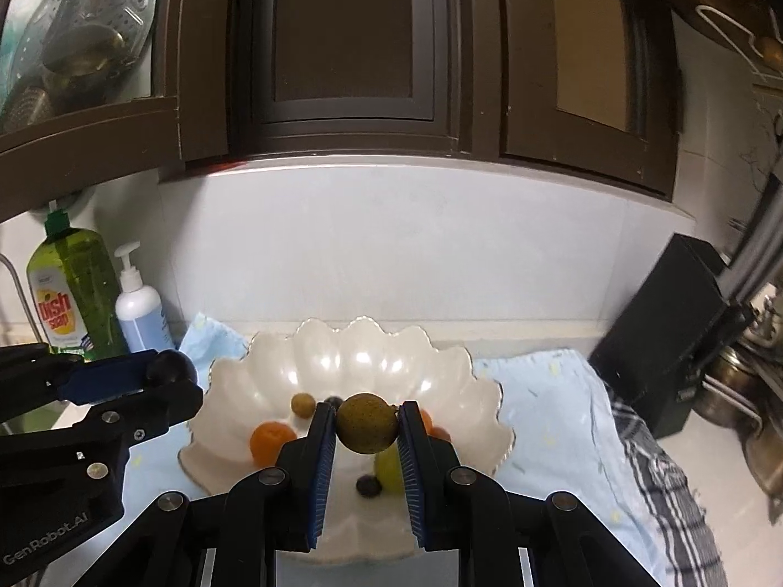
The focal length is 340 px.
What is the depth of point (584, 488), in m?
0.253
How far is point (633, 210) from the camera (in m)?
0.343
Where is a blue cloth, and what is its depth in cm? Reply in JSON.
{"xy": [556, 402], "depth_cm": 35.4}
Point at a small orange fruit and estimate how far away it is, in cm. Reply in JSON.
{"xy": [267, 439], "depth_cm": 27.8}
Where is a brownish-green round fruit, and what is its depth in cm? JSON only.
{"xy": [365, 419], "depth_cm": 11.3}
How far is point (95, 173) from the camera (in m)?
0.212
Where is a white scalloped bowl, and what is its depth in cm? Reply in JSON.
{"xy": [322, 362], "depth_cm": 39.1}
